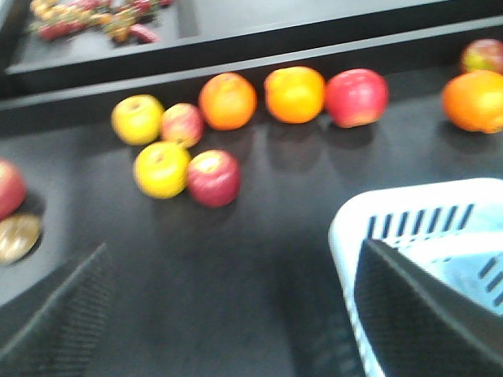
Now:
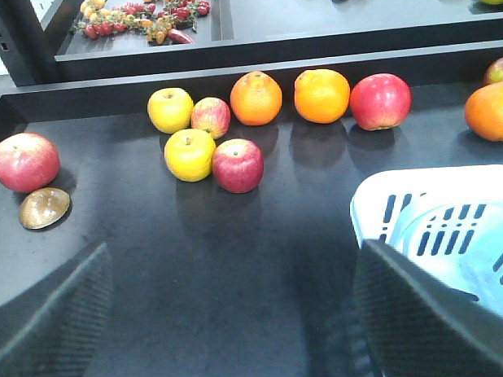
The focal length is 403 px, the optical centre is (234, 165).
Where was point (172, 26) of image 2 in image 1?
[134, 21]
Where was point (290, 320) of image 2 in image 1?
[278, 344]
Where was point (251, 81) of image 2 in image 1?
[221, 85]
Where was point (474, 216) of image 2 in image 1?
[458, 228]
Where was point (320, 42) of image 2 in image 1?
[290, 33]
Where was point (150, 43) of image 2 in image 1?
[111, 42]
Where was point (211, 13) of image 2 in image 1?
[175, 2]
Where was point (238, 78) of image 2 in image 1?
[207, 80]
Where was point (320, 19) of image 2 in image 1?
[289, 4]
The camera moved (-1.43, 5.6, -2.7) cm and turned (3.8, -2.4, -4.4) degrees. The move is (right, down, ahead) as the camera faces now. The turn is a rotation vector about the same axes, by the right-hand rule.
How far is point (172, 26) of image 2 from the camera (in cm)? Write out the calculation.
Match in image 1: (134, 21)
Lens distortion: small
With the camera's turn undone = (134, 21) rotated by (-3.8, 2.4, 4.4) degrees = (164, 45)
Parallax in y = 45 − 26 = 19 px
Pixels from centre = 45 − 165 = -120 px
Depth = (focal length × move down − pixels from centre × move ahead) / parallax = (403 × 5.6 − (-120) × (-2.7)) / 19 = (2256.8 − 324) / 19 = 1932.8 / 19 = 101.7 cm
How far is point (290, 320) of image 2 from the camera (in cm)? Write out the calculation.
Match in image 1: (278, 344)
Lens distortion: small
With the camera's turn undone = (278, 344) rotated by (-3.8, 2.4, 4.4) degrees = (281, 382)
Parallax in y = 382 − 320 = 62 px
Pixels from centre = 382 − 165 = 217 px
Depth = (focal length × move down − pixels from centre × move ahead) / parallax = (403 × 5.6 − 217 × (-2.7)) / 62 = (2256.8 − (-585.9)) / 62 = 2842.7 / 62 = 45.8 cm
